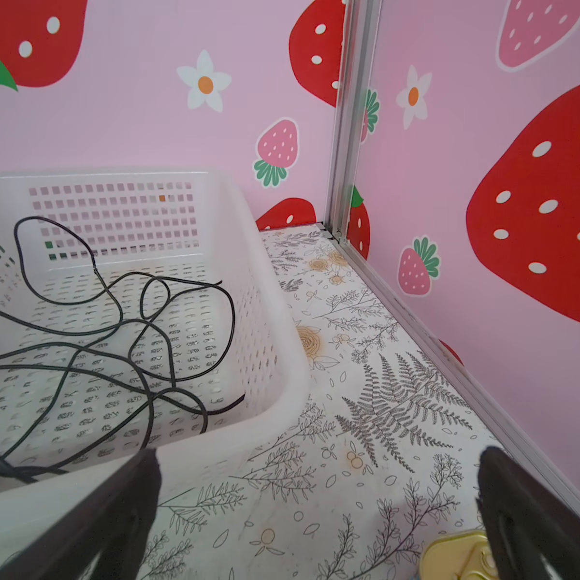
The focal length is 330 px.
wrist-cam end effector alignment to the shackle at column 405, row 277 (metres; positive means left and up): Not in this picture.
